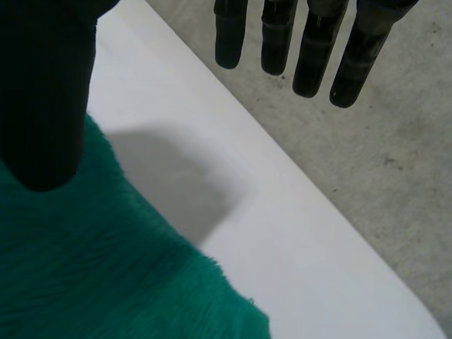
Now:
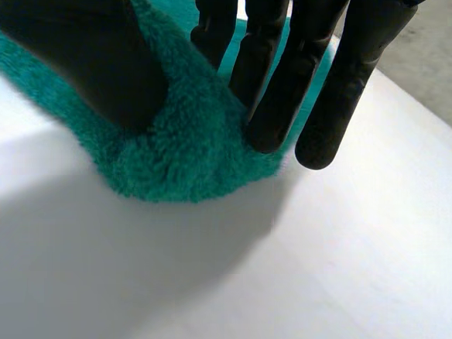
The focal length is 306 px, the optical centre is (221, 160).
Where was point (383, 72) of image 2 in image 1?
[254, 116]
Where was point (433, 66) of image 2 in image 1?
[302, 118]
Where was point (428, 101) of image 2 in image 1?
[296, 154]
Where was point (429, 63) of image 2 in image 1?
[298, 114]
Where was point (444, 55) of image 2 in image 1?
[312, 108]
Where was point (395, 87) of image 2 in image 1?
[263, 135]
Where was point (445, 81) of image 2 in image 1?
[312, 136]
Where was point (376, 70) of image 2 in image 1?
[246, 113]
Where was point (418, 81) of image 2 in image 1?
[287, 132]
